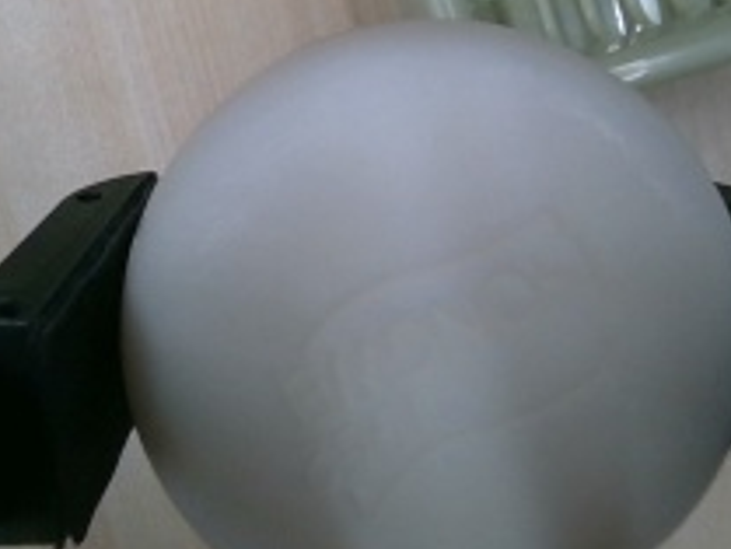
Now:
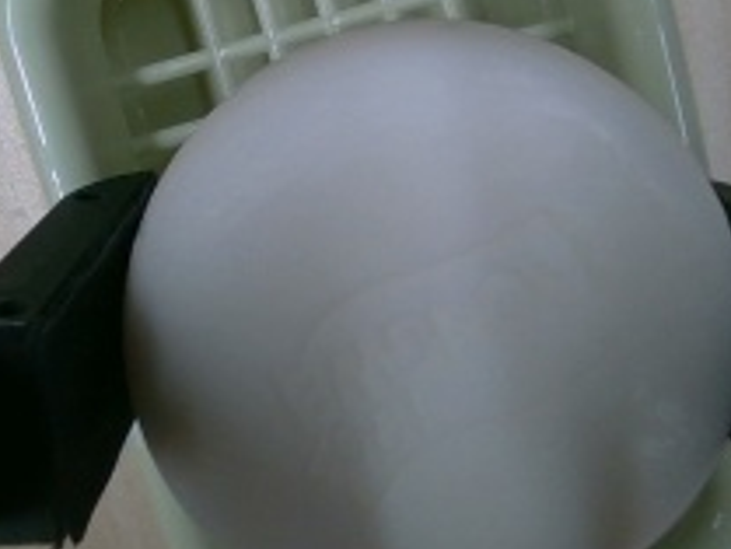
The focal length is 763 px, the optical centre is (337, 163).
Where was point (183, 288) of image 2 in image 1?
moved
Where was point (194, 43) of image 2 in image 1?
out of view
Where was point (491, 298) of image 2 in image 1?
moved
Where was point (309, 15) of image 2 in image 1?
out of view
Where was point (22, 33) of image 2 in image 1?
out of view
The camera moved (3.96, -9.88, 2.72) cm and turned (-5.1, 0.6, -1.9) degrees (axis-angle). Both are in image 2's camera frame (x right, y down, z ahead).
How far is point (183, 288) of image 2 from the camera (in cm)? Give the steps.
In image 1: it moved, so can't triangulate
Depth by eye ≈ 6.6 cm
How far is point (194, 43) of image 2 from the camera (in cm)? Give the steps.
In image 1: out of view, so can't triangulate
Depth by eye ≈ 12.1 cm
